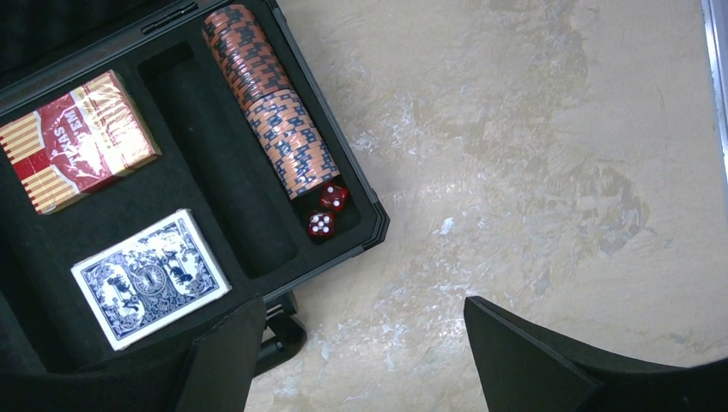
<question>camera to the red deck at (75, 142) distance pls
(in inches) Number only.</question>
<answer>9.9</answer>
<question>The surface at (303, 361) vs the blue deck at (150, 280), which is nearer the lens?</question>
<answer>blue deck at (150, 280)</answer>
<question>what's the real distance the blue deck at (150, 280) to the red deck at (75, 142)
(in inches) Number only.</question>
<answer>4.2</answer>
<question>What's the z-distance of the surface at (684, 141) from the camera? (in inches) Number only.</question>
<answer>12.8</answer>
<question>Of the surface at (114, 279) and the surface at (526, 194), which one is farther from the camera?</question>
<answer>surface at (526, 194)</answer>
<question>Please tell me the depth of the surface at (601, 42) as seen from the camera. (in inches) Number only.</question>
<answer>12.7</answer>
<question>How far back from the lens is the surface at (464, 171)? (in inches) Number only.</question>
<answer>12.6</answer>
